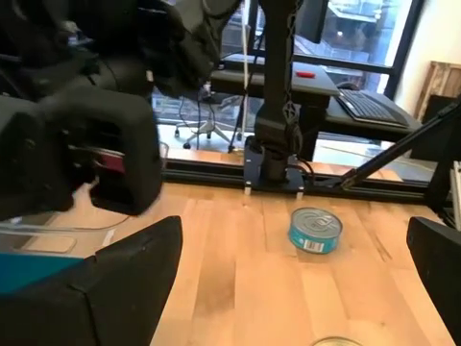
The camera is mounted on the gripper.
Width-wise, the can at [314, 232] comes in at 7.7 cm.
